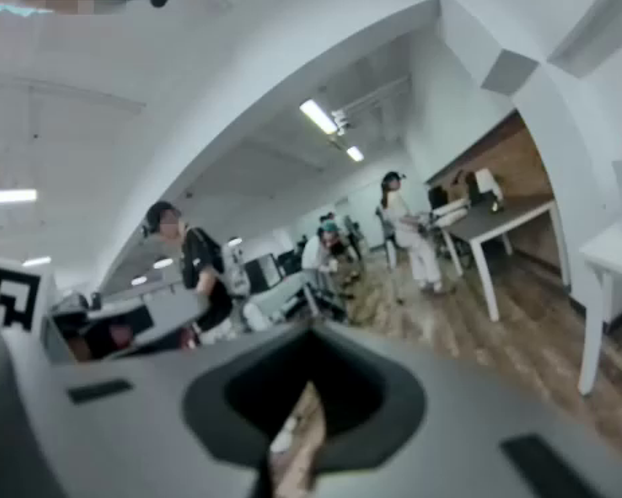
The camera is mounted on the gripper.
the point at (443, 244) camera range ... 10.5 ft
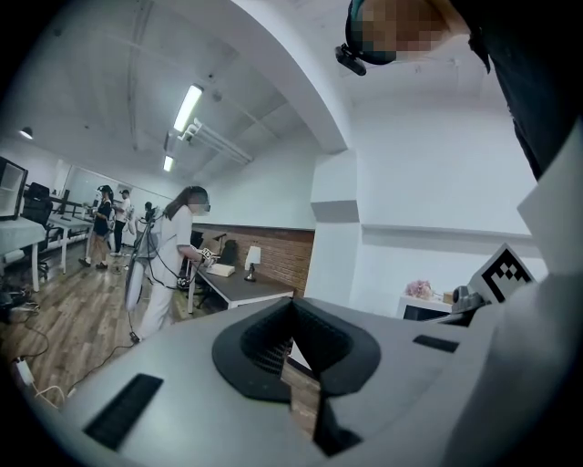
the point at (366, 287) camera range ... 3.4 ft
